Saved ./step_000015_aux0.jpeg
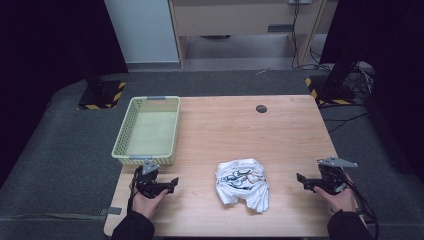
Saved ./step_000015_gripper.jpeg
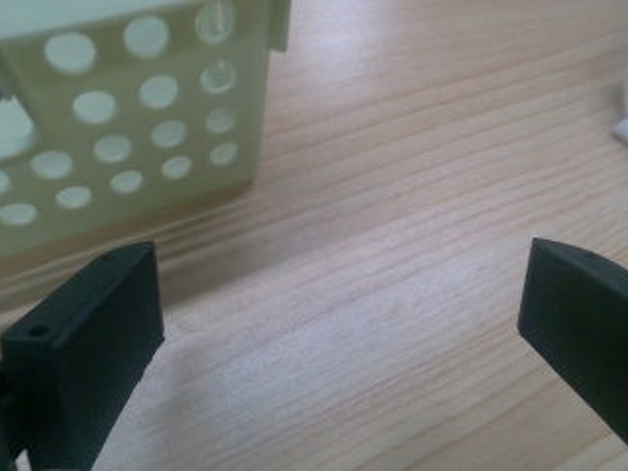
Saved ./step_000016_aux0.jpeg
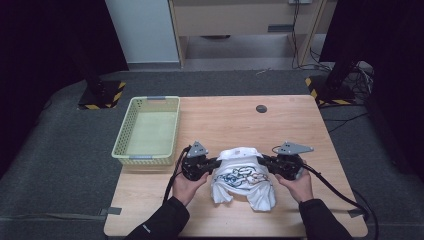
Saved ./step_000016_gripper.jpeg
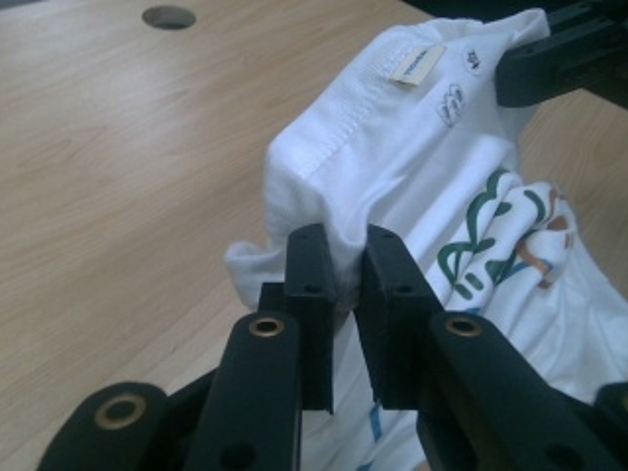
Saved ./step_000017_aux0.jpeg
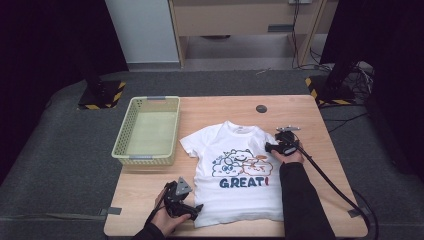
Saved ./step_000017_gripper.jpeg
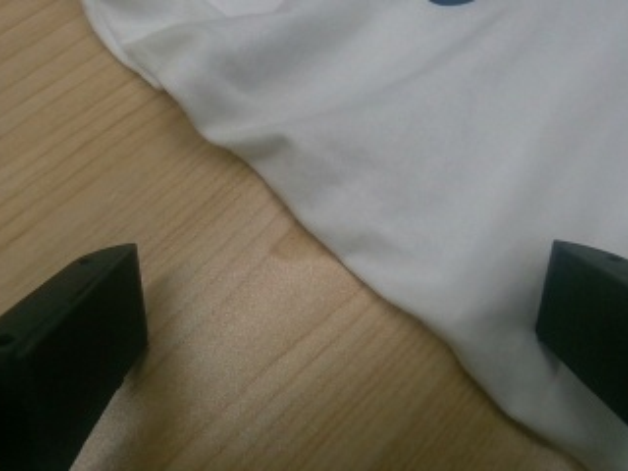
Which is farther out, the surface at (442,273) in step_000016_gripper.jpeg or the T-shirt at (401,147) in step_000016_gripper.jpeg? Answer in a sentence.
When the surface at (442,273) in step_000016_gripper.jpeg and the T-shirt at (401,147) in step_000016_gripper.jpeg are compared by camera distance, the farther is the surface at (442,273) in step_000016_gripper.jpeg.
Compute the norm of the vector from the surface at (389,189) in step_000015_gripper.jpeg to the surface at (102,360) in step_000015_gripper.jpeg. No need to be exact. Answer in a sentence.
The estimated distance from the surface at (102,360) in step_000015_gripper.jpeg to the surface at (389,189) in step_000015_gripper.jpeg is 121 mm.
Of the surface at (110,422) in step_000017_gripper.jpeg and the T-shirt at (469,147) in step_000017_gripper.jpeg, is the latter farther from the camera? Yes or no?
yes
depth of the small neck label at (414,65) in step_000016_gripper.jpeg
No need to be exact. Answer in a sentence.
Looking through the camera, the small neck label at (414,65) in step_000016_gripper.jpeg is about 121 mm away.
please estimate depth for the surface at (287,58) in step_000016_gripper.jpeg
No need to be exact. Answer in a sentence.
By my estimate, the surface at (287,58) in step_000016_gripper.jpeg is 387 mm from the camera.
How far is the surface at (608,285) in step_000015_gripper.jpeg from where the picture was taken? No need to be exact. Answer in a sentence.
The distance between the lens and the surface at (608,285) in step_000015_gripper.jpeg is 73 mm.
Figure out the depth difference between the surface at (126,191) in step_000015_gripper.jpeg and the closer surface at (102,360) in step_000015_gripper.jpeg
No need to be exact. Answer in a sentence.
The difference in camera distance, the surface at (126,191) in step_000015_gripper.jpeg minus the surface at (102,360) in step_000015_gripper.jpeg, is 59 mm.
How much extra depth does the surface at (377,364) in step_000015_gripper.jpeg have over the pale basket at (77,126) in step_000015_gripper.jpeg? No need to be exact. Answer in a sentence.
The difference in camera distance, the surface at (377,364) in step_000015_gripper.jpeg minus the pale basket at (77,126) in step_000015_gripper.jpeg, is 34 mm.
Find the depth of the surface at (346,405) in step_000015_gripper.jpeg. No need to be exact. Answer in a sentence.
The image puts the surface at (346,405) in step_000015_gripper.jpeg at a depth of 124 mm.
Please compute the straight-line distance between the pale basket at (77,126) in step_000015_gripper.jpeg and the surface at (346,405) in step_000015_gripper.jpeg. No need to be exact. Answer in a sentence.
The distance of the pale basket at (77,126) in step_000015_gripper.jpeg from the surface at (346,405) in step_000015_gripper.jpeg is about 103 mm.
